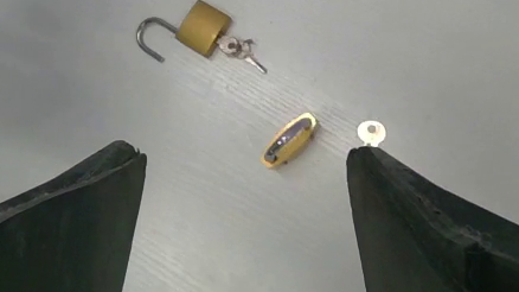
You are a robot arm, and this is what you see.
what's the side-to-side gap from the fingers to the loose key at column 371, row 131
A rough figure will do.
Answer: 9 cm to the right
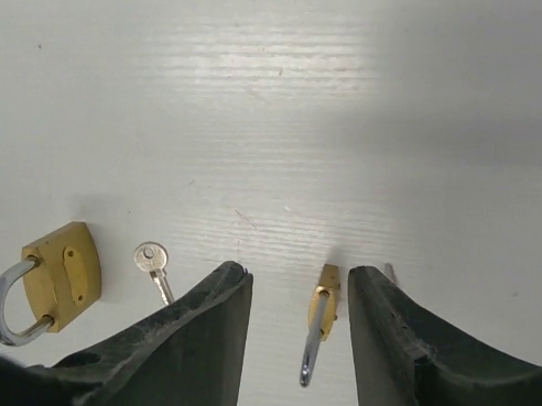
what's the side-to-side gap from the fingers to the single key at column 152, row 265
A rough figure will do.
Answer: 8 cm to the left
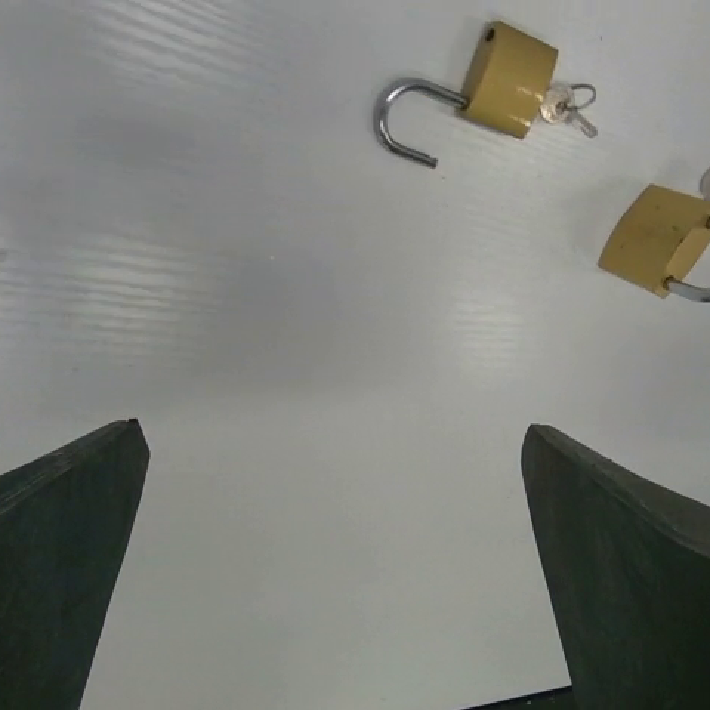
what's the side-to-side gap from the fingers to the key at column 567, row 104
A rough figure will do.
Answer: 9 cm to the right
